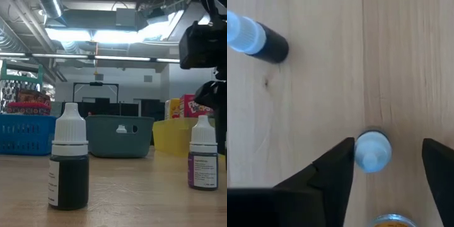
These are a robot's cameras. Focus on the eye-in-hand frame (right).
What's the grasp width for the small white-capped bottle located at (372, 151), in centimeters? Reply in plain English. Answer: The true width of the small white-capped bottle located at (372, 151) is 1.8 centimeters.
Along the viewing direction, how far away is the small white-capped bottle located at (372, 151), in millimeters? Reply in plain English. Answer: Along the camera's viewing axis, the small white-capped bottle located at (372, 151) is 90 millimeters out.
